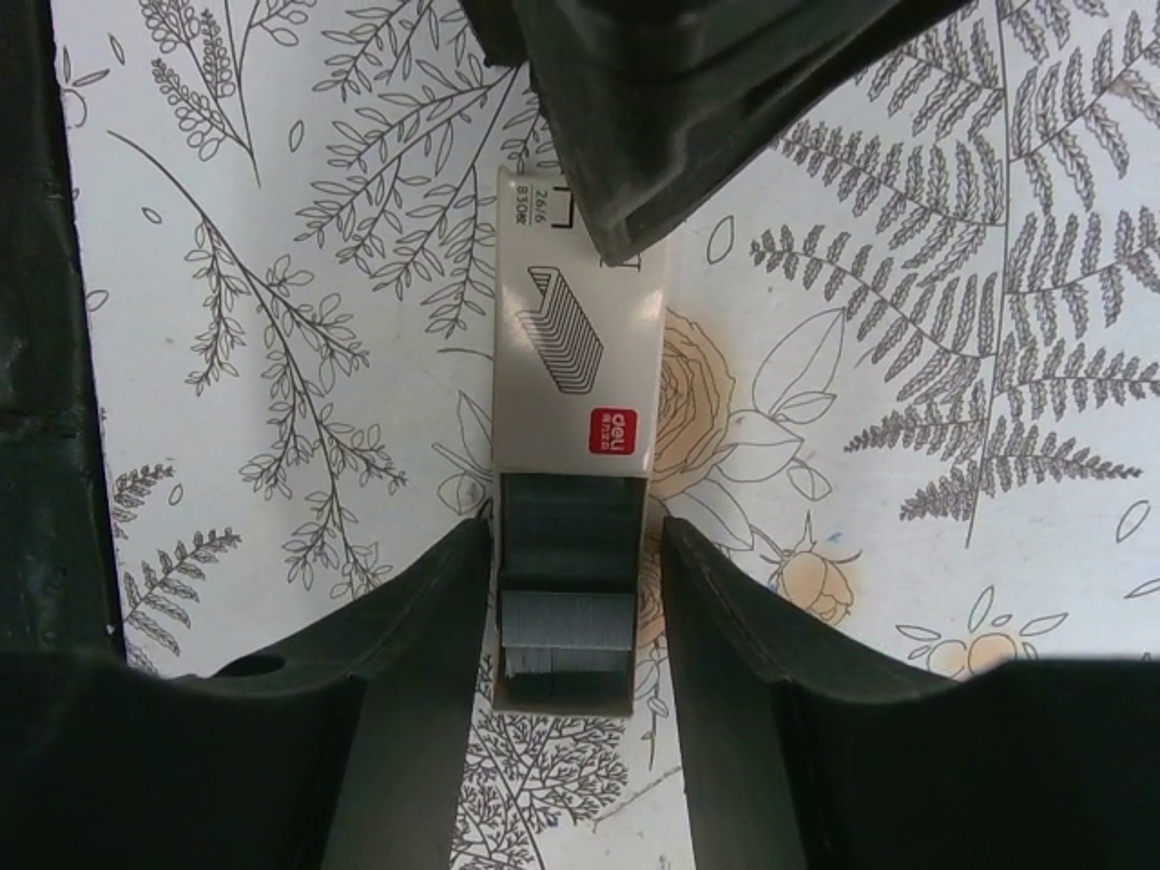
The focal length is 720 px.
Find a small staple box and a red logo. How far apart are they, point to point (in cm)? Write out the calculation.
Small staple box: pixel (577, 318), depth ≈ 12.6 cm
Red logo: pixel (613, 425), depth ≈ 13.1 cm
Gap across the image ≈ 2.0 cm
Depth gap = 13.1 − 12.6 = 0.5 cm
Straight-line distance = √(gap across the image² + depth gap²) = √(2.0² + 0.5²) = 2.1 cm
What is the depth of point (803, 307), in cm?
14.1
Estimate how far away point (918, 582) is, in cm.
15.3
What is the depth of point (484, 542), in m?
0.136
